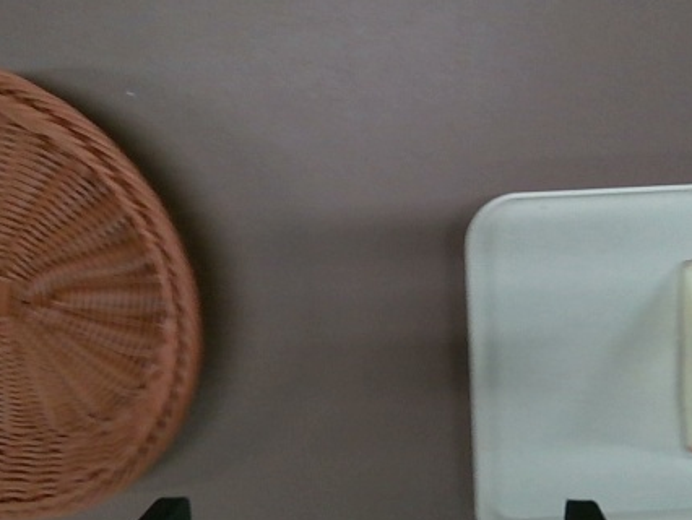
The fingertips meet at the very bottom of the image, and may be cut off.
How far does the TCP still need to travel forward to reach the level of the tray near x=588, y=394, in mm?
279 millimeters.

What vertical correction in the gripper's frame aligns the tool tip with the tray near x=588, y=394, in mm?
Down by 59 millimeters.

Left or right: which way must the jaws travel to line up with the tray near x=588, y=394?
Right.

